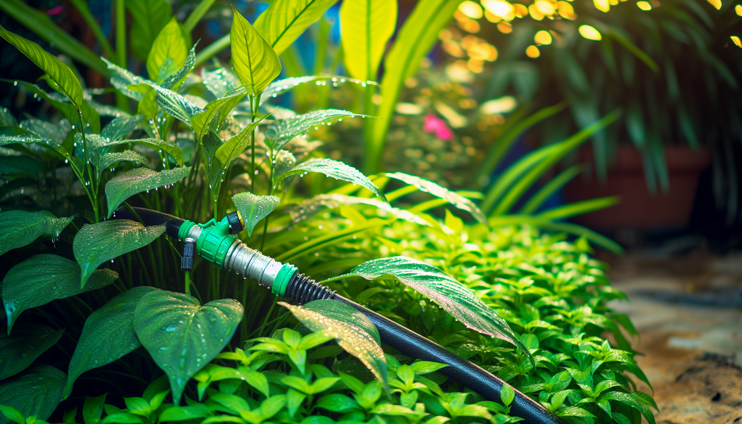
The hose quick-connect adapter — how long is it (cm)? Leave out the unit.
15.5
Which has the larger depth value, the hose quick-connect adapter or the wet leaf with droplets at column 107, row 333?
hose quick-connect adapter
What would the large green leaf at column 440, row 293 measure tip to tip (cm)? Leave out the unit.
16.9
